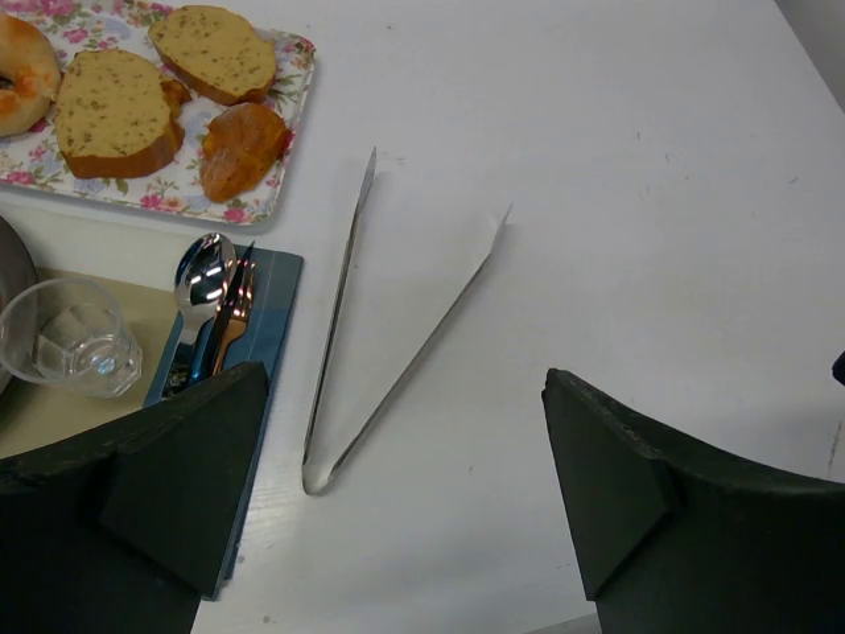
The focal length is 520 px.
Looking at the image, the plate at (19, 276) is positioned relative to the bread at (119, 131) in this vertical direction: down.
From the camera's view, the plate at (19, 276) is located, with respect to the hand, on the left.
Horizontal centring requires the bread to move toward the right.
